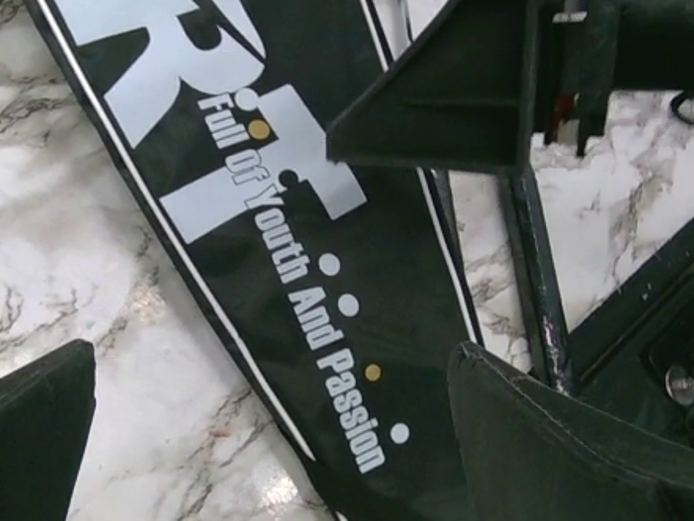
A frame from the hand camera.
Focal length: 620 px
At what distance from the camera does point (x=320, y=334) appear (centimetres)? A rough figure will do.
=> 33 centimetres
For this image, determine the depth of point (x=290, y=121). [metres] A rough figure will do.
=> 0.35 metres
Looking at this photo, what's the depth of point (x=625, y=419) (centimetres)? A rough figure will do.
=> 45 centimetres
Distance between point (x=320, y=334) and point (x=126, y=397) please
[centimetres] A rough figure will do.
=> 11 centimetres
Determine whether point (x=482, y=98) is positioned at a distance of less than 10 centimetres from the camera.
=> no
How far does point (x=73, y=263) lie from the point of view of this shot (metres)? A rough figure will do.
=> 0.33 metres
